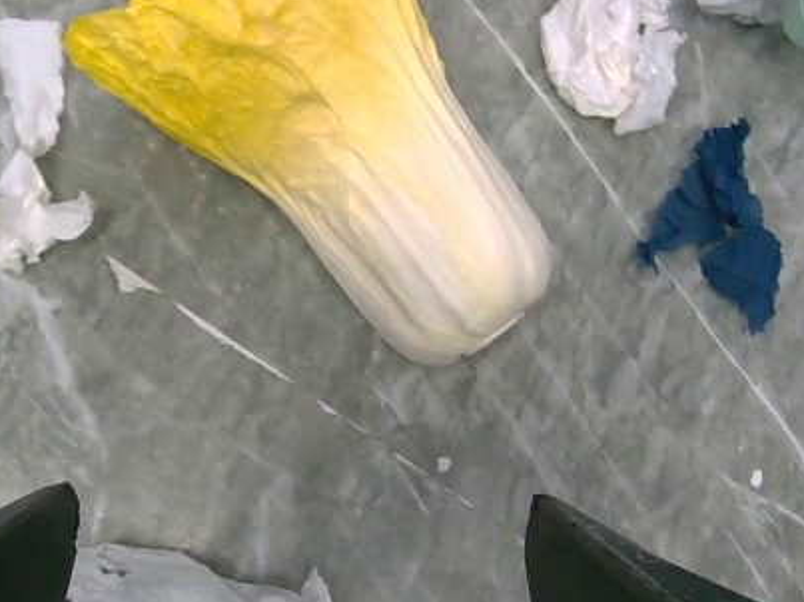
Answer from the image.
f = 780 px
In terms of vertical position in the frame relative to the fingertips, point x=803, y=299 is further up.
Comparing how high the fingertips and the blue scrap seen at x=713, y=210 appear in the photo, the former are lower.
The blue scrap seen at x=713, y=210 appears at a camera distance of 357 mm.
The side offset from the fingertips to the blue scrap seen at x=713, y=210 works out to 179 mm right.
